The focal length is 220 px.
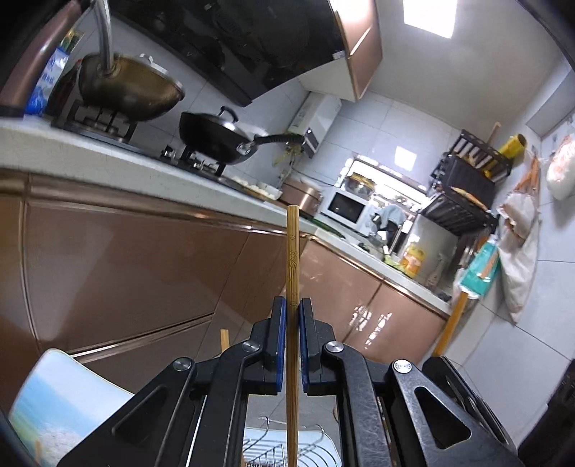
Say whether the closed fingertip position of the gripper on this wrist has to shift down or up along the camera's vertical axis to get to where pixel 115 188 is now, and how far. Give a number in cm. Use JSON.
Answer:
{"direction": "up", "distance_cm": 11.3}

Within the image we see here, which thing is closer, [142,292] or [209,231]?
[142,292]

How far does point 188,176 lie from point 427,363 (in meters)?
0.426

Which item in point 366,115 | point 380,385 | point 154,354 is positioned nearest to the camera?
point 380,385

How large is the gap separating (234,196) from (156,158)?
0.193 meters

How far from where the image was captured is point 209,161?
0.710m

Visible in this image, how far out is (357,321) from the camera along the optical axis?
1088 millimetres

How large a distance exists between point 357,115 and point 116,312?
6.652 feet

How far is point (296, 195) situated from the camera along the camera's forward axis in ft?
4.933

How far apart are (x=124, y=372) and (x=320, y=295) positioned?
98.4 cm

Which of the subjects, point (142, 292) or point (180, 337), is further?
point (180, 337)

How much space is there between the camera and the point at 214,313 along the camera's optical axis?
0.681m

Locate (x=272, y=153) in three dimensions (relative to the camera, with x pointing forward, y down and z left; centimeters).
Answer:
(145.7, -63.8, 13.4)

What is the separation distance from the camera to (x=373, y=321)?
1.056 metres

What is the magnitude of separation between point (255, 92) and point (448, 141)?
155.2 centimetres

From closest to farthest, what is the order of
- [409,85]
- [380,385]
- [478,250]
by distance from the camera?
[380,385] → [478,250] → [409,85]

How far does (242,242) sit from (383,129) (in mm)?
1616

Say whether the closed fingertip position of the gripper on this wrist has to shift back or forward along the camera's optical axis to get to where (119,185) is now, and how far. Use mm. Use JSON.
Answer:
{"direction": "forward", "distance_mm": 100}

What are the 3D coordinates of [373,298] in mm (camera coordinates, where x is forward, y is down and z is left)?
(1060, 278, -422)

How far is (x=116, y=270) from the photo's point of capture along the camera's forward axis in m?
0.289

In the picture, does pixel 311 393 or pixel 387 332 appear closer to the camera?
pixel 311 393

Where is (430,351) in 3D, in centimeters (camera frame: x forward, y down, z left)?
(89.9, 56.4, -73.3)

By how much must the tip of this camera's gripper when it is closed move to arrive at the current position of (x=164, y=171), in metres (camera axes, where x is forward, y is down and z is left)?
(0.160, -0.148, 0.197)

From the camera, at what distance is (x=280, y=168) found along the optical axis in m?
1.639

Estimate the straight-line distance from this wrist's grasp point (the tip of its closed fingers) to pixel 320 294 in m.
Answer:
1.071

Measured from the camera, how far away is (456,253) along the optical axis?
119.1 centimetres

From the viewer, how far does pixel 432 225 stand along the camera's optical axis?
1.415 meters
